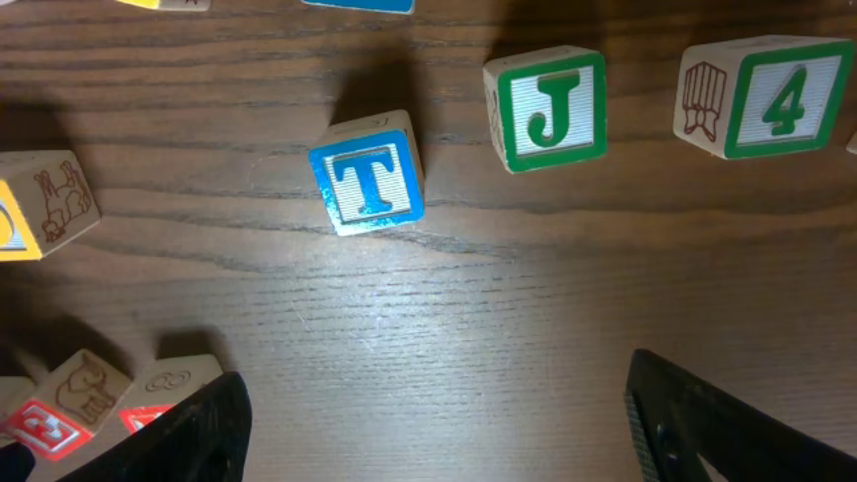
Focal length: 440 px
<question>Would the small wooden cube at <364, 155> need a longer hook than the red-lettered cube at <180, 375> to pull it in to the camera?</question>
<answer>No</answer>
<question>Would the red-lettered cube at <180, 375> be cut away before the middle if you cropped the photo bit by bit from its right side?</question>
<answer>No</answer>
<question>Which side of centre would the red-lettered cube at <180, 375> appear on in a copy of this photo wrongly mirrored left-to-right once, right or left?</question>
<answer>Right</answer>
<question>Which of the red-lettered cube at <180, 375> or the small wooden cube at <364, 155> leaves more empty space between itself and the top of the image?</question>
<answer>The red-lettered cube</answer>
